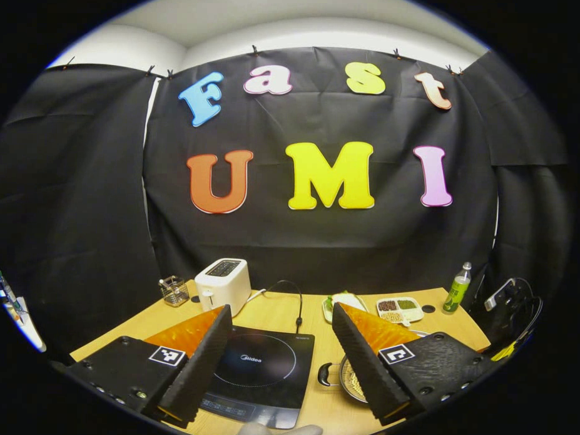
which is nearer, the spot at (169, 243) or the spot at (418, 141)
[1] the spot at (418, 141) [2] the spot at (169, 243)
[1]
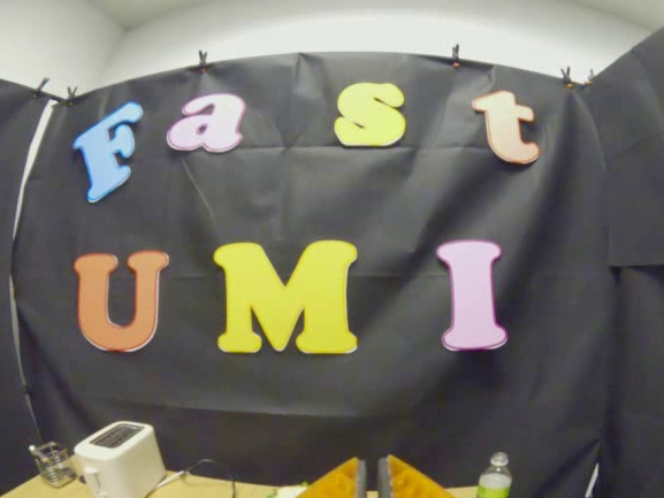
which is nearer, the spot at (252, 491) or the spot at (592, 321)
[1] the spot at (592, 321) [2] the spot at (252, 491)
[2]
